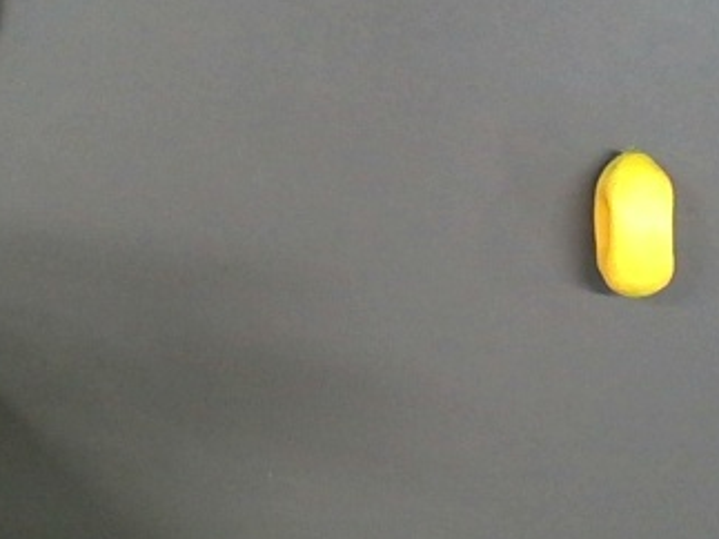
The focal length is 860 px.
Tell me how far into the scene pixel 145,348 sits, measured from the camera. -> Around 22.4 inches
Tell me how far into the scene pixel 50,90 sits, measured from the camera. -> Around 21.0 inches
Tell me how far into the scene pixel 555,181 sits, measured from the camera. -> Around 20.5 inches
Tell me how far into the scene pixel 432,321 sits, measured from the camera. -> Around 21.6 inches
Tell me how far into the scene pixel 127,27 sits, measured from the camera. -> Around 20.5 inches
